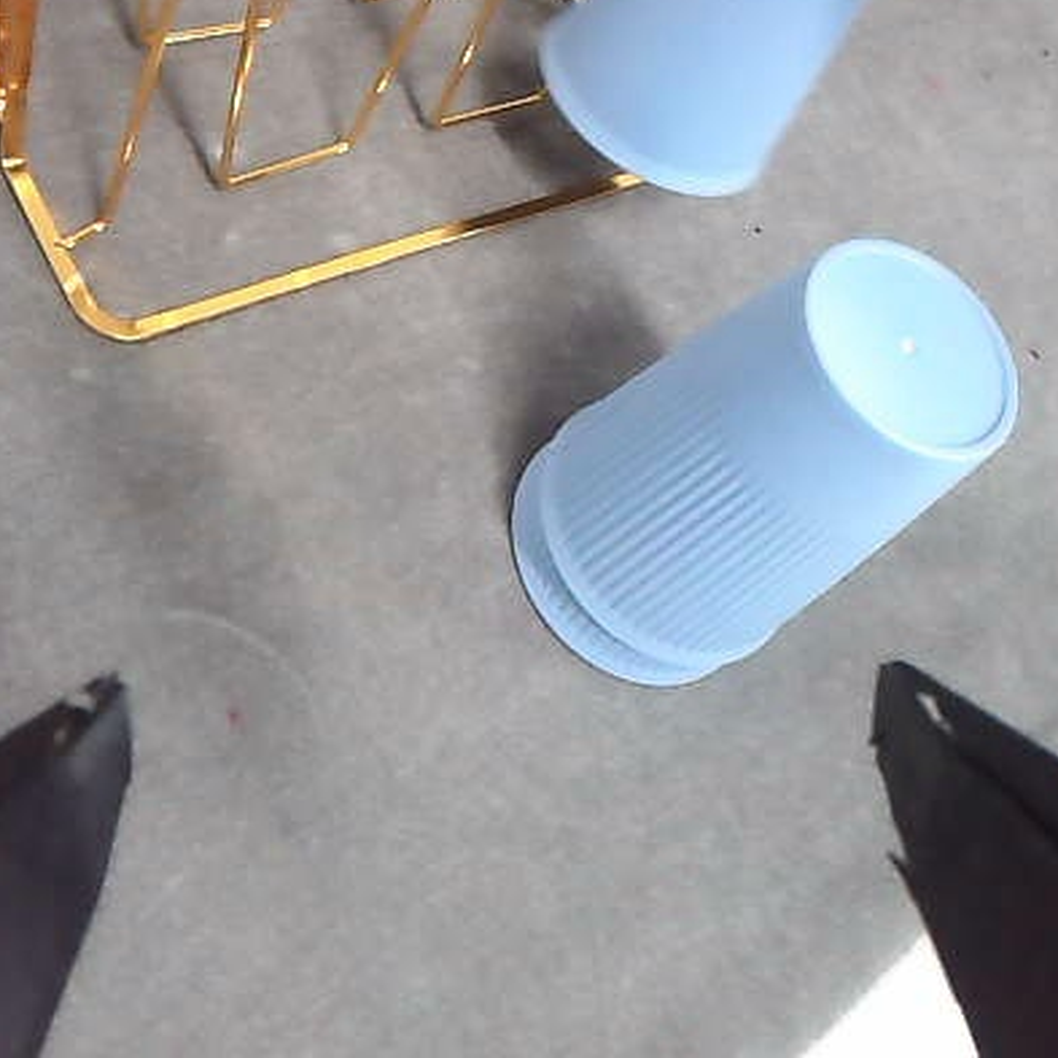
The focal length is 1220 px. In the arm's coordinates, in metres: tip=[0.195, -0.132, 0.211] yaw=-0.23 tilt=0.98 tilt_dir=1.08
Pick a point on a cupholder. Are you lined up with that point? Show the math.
Cupholder: at (57, 224)
Going straight down, the gripper lands at: (212, 983)
Error right in the image ≈ -0.068 m
Error up in the image ≈ 0.186 m
Image right, in the arm's axes = (cos(yaw), sin(yaw)) = (cos(-0.23), sin(-0.23)) = (0.974, -0.228)
Image up, in the arm's axes = (-sin(yaw), cos(yaw)) = (0.228, 0.974)
Move = error right * image right + error up * image up = -0.068 * (0.974, -0.228) + 0.186 * (0.228, 0.974) = (-0.024, 0.197) m
Target = tip + move = (0.195, -0.132) + (-0.024, 0.197) = (0.171, 0.065) m
Distance to move = sqrt((-0.024)^2 + 0.197^2) = 0.198 m
Lined up (within 0.02 m)? 0.198 >= 0.02, so no
